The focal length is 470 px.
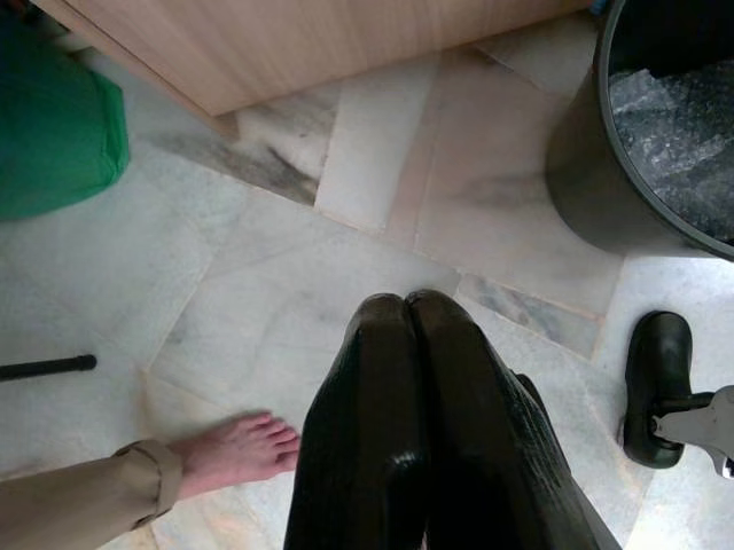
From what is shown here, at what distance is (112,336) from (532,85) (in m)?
0.730

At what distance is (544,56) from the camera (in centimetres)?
64.9

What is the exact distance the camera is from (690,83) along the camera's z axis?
537 mm

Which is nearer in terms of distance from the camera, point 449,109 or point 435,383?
point 435,383

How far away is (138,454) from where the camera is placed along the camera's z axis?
537 millimetres

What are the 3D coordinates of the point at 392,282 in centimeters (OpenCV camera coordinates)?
(3.2, 1.1, 66.6)

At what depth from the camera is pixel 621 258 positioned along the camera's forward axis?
0.622 metres

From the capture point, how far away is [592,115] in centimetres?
38.5

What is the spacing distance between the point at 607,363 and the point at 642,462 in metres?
0.125

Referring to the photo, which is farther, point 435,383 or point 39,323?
point 39,323

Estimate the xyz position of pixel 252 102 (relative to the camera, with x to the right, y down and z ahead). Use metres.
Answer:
(-0.156, -0.228, 0.615)

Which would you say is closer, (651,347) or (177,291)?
(651,347)

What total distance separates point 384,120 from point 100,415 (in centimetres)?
62.6

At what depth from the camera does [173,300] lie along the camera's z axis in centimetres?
71.1

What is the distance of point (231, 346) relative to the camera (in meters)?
0.694

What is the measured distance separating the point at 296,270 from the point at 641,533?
0.580 meters

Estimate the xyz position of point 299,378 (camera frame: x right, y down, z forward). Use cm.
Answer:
(-10.3, 15.2, 67.7)

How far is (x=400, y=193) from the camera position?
67.0 cm

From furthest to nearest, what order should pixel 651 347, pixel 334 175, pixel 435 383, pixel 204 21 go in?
pixel 334 175 > pixel 651 347 > pixel 204 21 > pixel 435 383

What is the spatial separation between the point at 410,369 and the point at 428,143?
0.638 metres

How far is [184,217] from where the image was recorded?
2.345ft

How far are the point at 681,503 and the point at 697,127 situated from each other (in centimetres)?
47.0

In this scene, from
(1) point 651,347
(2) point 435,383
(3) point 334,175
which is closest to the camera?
(2) point 435,383
